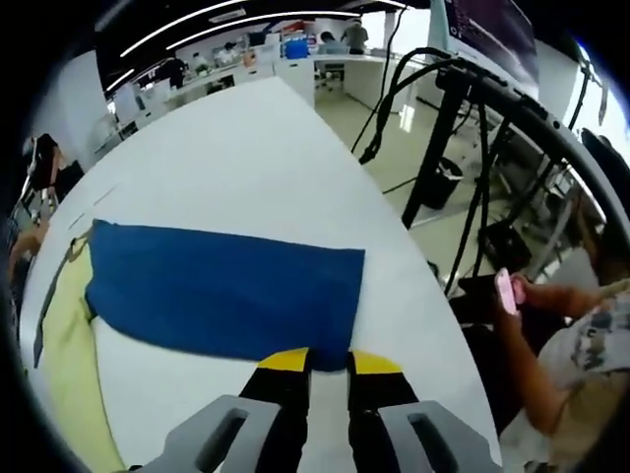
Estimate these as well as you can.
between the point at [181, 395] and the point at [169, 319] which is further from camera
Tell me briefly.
Farther: the point at [169, 319]
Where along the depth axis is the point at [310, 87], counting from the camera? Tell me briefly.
Estimated at 168.1 cm.
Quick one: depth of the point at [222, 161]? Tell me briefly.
Maybe 24.8 cm.
